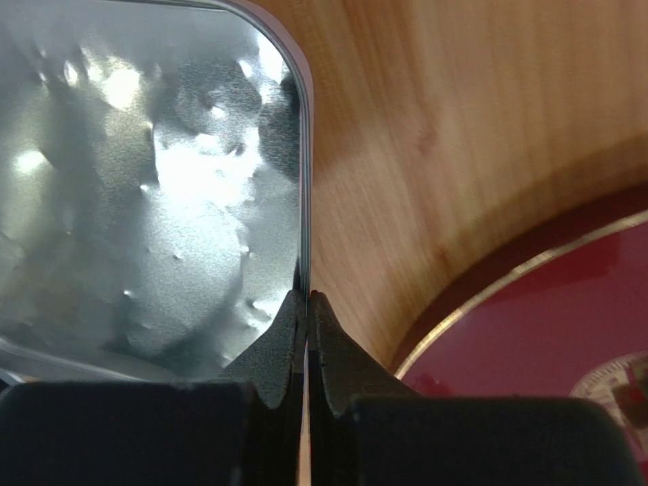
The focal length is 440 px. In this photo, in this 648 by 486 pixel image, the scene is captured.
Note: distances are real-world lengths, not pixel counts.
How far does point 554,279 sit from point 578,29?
0.352ft

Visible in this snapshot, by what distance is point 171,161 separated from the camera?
0.160m

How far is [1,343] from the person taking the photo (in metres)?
0.229

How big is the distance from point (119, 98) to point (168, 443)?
149 mm

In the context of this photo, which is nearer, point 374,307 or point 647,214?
point 647,214

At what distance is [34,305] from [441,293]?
0.201 meters

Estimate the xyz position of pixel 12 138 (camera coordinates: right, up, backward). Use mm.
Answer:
(-121, 41, -164)

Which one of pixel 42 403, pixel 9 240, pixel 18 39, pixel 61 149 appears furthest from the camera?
pixel 9 240

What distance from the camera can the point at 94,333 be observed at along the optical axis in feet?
0.716

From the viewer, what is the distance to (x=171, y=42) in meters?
0.137

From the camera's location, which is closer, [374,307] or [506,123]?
[506,123]

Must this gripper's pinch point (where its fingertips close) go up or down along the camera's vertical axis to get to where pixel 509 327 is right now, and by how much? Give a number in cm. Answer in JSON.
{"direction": "down", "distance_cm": 2.2}

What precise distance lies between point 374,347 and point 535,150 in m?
0.125

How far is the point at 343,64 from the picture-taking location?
150 mm

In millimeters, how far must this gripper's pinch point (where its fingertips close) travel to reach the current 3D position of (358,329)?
85

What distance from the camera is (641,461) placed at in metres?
0.302

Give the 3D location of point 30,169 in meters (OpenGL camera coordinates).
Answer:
(-0.118, 0.030, -0.171)

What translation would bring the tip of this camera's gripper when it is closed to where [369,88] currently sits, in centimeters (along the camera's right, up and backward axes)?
(2.1, 7.5, -0.6)

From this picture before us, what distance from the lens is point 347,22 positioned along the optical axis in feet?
0.466

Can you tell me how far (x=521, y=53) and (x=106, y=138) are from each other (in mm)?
149

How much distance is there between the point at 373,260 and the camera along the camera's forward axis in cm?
20.0

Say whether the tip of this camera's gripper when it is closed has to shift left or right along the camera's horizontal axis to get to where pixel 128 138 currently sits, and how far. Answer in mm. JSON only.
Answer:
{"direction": "left", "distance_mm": 66}

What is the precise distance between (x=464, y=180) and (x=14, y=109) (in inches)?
6.80

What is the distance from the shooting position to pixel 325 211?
0.606ft

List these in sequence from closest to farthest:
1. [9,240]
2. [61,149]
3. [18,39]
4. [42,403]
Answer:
1. [42,403]
2. [18,39]
3. [61,149]
4. [9,240]

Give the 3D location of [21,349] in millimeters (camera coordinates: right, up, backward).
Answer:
(-165, -58, -231)

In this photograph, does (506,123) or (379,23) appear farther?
(506,123)
